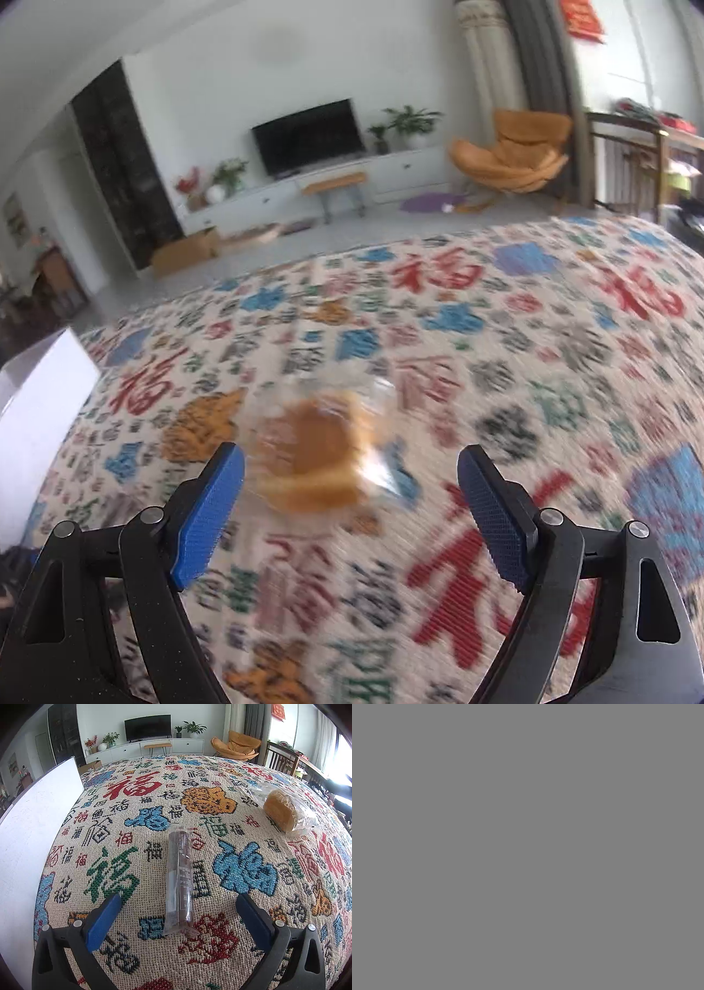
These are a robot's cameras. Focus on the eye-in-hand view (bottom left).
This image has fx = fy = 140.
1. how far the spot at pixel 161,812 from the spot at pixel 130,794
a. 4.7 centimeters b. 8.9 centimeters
b. 8.9 centimeters
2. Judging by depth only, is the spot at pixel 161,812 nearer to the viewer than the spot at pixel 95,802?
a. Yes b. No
a. Yes
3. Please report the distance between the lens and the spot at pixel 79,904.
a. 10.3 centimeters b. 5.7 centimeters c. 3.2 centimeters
a. 10.3 centimeters
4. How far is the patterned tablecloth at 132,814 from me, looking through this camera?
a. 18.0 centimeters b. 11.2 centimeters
a. 18.0 centimeters
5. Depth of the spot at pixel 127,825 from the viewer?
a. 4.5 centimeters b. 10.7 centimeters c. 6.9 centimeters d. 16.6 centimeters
d. 16.6 centimeters
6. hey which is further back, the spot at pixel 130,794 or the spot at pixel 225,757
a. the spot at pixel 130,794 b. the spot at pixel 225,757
b. the spot at pixel 225,757
